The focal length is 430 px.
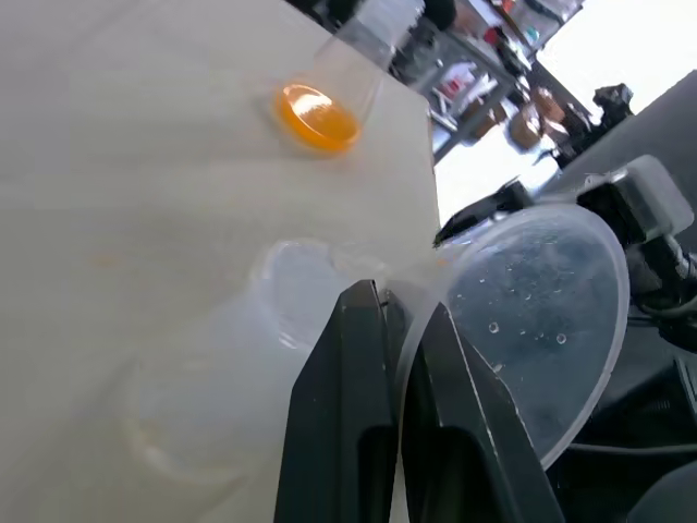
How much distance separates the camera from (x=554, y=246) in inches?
4.42

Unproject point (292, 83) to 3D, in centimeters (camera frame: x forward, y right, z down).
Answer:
(45.2, -5.8, -19.0)

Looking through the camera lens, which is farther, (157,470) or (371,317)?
(157,470)

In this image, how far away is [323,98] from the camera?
451mm

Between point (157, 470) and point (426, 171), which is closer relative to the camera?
point (157, 470)

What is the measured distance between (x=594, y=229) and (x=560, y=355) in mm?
39

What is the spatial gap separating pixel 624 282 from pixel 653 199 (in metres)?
0.170

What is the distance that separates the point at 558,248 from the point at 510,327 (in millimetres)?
26

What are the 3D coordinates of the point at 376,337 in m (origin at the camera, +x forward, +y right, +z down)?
(0.066, 0.004, 0.012)

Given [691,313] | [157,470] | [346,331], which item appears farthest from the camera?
[691,313]

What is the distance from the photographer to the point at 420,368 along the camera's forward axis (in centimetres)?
6.5

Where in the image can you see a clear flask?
[349, 65]

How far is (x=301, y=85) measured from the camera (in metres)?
0.443

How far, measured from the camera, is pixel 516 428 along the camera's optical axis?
59 millimetres

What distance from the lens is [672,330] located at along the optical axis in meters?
0.345

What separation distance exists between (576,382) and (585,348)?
0.010 metres

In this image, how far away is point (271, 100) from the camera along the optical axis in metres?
0.420

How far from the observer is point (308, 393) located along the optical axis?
0.203 feet
